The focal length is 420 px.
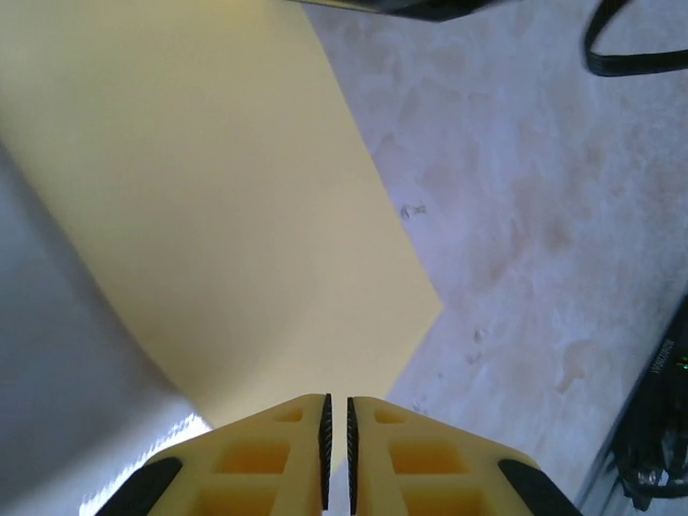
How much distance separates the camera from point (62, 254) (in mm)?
98

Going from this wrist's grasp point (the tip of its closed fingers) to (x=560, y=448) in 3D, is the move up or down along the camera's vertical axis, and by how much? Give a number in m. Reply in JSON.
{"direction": "down", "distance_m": 0.075}

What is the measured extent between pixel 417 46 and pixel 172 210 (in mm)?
118

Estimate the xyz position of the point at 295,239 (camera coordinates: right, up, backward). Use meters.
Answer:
(-0.013, 0.007, -0.135)

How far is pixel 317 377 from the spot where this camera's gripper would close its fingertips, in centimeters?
4.8

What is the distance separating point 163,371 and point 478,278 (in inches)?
5.50

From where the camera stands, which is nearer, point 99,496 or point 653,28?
point 99,496

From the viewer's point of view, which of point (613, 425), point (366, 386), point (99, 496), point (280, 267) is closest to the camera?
point (99, 496)

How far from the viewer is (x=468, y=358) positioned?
190 millimetres

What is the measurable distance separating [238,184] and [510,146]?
0.479 ft

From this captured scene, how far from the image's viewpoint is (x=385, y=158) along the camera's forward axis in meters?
0.158

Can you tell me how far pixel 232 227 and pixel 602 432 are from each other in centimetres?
28.8

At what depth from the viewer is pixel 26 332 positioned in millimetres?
94

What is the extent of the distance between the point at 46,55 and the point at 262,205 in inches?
2.46

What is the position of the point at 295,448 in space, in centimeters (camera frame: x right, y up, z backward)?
(-0.7, -3.0, -6.7)

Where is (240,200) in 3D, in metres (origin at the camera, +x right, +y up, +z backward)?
(-0.028, 0.018, -0.124)

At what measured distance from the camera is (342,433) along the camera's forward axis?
5.81 inches

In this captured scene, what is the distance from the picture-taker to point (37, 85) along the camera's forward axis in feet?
0.310

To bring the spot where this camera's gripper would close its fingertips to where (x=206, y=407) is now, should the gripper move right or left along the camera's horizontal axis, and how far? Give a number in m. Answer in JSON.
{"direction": "left", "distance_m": 0.037}

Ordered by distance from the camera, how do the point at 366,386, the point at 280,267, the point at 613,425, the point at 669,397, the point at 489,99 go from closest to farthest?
the point at 280,267
the point at 366,386
the point at 489,99
the point at 613,425
the point at 669,397

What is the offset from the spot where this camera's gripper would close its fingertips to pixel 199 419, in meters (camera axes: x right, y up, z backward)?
(-0.039, -0.010, -0.024)

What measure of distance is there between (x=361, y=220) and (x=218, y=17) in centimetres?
7.7

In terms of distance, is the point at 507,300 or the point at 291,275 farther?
the point at 507,300

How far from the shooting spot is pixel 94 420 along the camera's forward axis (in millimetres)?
102

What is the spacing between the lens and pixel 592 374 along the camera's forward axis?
269 mm

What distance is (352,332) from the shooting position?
0.150m

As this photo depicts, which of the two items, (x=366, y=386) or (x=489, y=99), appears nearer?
(x=366, y=386)
